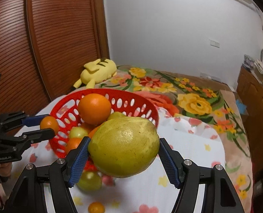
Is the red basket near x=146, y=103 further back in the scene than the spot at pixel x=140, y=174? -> Yes
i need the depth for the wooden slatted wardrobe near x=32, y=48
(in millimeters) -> ~498 mm
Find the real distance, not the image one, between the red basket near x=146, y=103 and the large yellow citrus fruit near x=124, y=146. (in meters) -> ~0.189 m
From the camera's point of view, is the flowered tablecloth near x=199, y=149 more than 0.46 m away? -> No
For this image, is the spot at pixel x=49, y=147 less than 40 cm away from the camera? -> Yes
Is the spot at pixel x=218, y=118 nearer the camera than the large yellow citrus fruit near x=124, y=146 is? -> No
